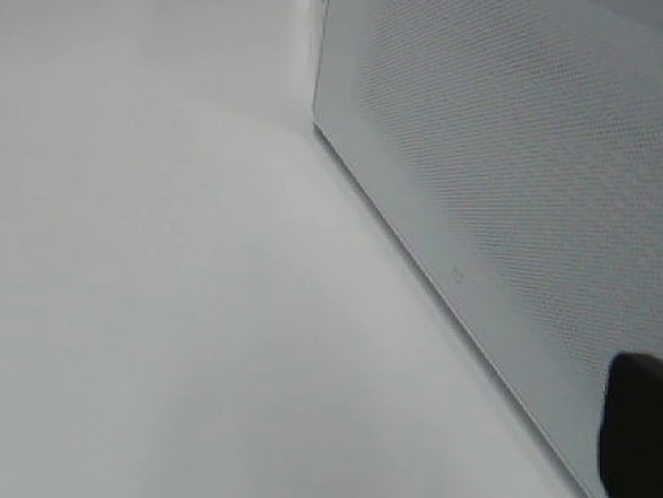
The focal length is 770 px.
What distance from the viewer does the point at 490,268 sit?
0.403 metres

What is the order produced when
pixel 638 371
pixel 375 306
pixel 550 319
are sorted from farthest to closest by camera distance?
pixel 375 306 → pixel 550 319 → pixel 638 371

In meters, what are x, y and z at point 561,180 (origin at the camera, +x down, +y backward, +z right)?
(-0.029, -0.334, 0.097)

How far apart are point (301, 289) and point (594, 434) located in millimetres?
170

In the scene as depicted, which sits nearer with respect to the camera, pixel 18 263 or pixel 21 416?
pixel 21 416

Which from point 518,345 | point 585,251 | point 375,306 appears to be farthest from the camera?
point 375,306

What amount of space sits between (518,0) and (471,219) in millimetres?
119

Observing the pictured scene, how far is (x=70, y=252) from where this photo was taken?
0.446m

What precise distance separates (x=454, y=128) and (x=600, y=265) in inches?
4.09

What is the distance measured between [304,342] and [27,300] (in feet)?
0.503

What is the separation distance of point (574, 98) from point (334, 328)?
7.30 inches

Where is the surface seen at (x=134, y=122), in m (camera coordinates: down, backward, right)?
(-0.087, -0.524, -0.135)

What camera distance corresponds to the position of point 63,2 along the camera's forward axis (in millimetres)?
604

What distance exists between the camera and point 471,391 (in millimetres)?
418

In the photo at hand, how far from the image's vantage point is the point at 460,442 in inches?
15.70

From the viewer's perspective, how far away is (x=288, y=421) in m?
0.395

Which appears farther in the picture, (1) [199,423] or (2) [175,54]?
(2) [175,54]

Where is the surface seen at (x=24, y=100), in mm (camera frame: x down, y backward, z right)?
(-103, -527, -212)

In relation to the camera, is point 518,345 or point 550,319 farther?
point 518,345

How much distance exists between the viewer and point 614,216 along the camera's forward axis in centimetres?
31.3

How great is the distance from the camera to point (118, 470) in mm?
368

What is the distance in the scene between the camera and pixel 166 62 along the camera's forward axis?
0.570 metres
